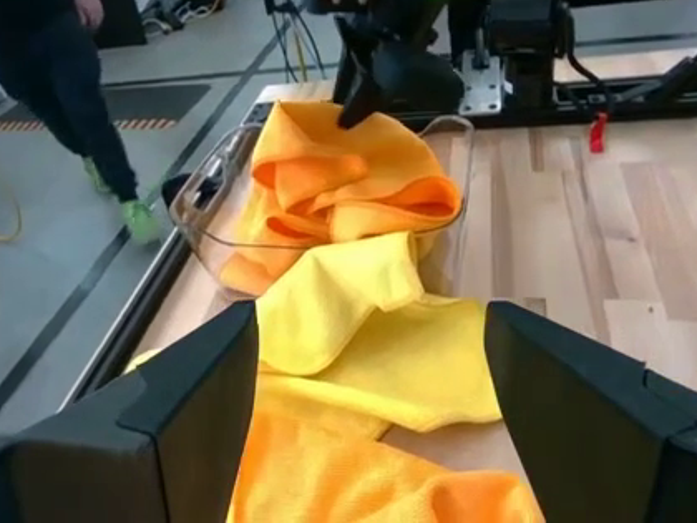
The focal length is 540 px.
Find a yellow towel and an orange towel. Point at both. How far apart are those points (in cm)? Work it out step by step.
Yellow towel: at (374, 357), depth ≈ 43.1 cm
Orange towel: at (317, 475), depth ≈ 35.5 cm
Offset across the image ≈ 7.5 cm
Depth offset = 43.1 - 35.5 = 7.6 cm
Distance = √(offset across the image² + depth offset²) = √(7.5² + 7.6²) = 10.7 cm
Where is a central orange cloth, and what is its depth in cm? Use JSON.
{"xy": [350, 185], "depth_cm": 45.1}
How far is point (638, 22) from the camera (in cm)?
272.5
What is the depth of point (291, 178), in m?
0.453
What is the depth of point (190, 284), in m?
0.551
